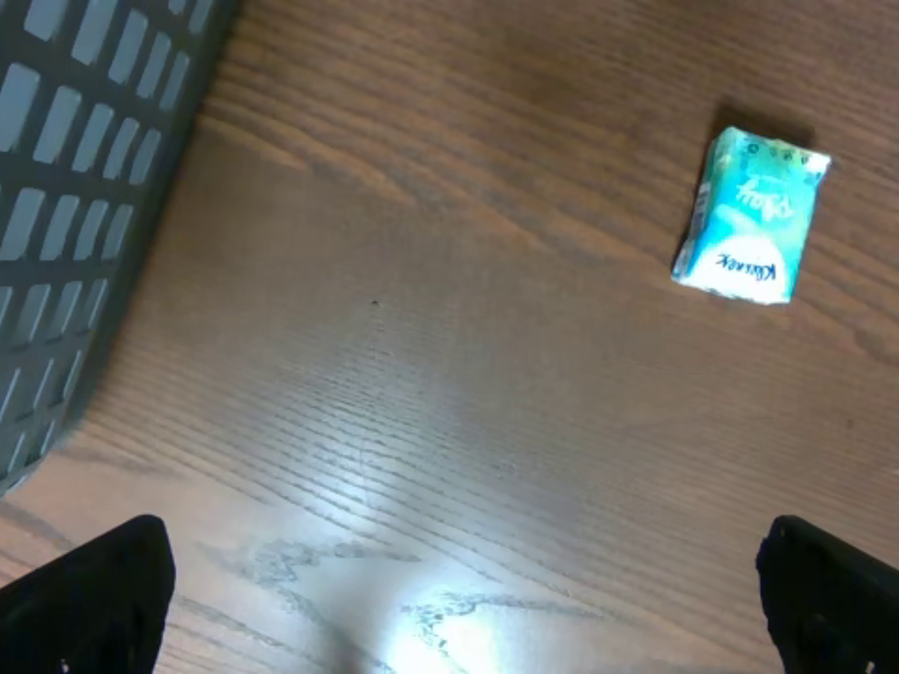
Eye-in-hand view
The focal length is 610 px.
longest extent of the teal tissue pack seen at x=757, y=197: 75 mm
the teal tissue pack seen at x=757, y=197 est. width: 52 mm
